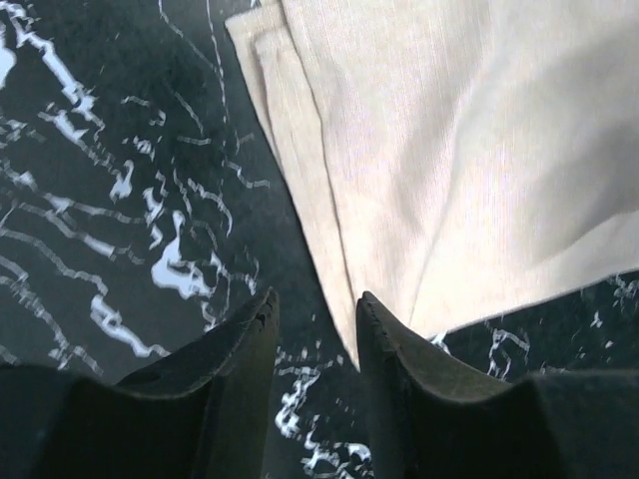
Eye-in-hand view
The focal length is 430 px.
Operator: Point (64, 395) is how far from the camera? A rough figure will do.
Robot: 3 centimeters
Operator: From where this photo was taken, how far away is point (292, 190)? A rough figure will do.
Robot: 26 centimeters
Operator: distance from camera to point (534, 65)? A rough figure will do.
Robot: 26 centimeters
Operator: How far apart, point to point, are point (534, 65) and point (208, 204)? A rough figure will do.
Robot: 21 centimeters
